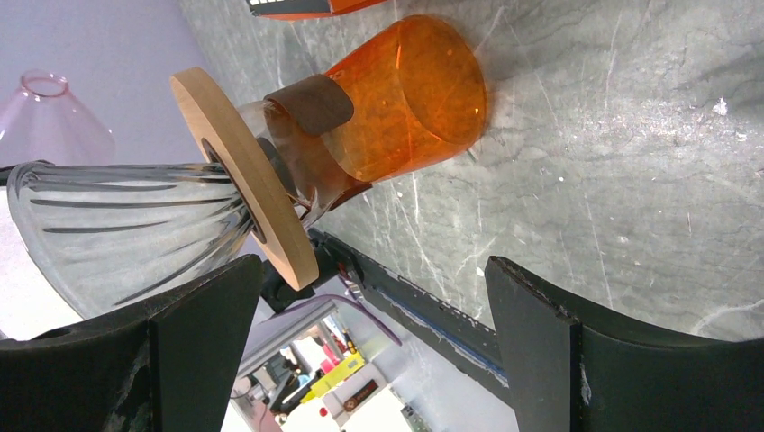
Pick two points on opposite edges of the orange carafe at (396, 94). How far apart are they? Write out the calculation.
Physical span ≈ 7.5 cm
Edge pixels: (371, 39), (429, 164)
Span in pixels = √((429 - 371)² + (164 - 39)²) = 138 px
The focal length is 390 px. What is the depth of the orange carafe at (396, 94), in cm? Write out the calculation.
Depth = focal length · physical span / span in pixels = 390 · 7.5 / 138 = 21.2 cm
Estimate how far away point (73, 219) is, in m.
0.15
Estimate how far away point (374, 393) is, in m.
0.97
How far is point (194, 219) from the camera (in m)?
0.17
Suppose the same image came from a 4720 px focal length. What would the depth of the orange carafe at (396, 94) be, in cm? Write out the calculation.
Depth = focal length · physical span / span in pixels = 4720 · 7.5 / 138 = 256.5 cm
